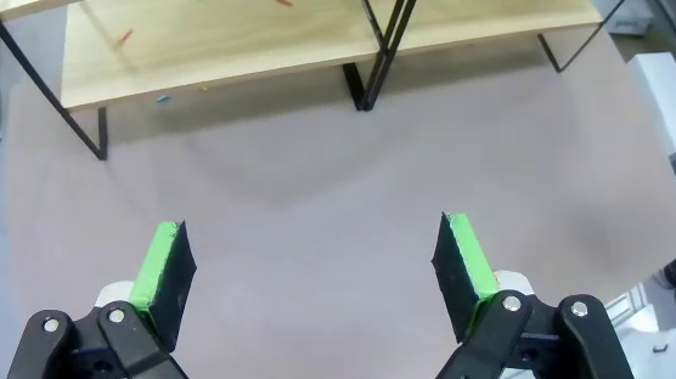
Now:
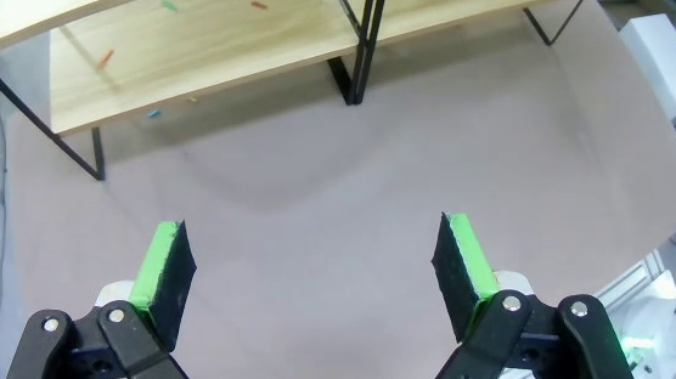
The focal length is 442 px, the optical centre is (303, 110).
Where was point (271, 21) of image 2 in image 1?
[294, 19]
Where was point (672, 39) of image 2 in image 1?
out of view
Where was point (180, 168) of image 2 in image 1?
[185, 156]
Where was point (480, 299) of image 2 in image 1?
on the gripper
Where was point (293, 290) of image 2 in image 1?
[287, 289]
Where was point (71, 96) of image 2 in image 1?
[84, 72]
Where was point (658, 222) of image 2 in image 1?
[647, 257]
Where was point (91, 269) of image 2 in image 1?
[85, 248]
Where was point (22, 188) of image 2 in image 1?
[21, 160]
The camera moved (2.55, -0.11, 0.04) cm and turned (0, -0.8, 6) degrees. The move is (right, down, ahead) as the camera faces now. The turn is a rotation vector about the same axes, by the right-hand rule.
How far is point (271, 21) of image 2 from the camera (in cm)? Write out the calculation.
Match in image 1: (294, 19)
Lens distortion: small
Corrected for the turn = (294, 19) rotated by (0, 0.8, -6) degrees = (291, 20)
Parallax in x = 291 - 271 = 20 px
Pixels from centre = 291 - 303 = -12 px
Depth = (focal length × move right - pixels from centre × move ahead) / parallax = (442 × 2.55 - (-12) × 0.04) / 20 = (1127.1 - (-0.48)) / 20 = 1127.58 / 20 = 56.4 cm
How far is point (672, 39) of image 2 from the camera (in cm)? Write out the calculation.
Match in image 1: out of view, so can't triangulate
Depth by eye ≈ 124.6 cm
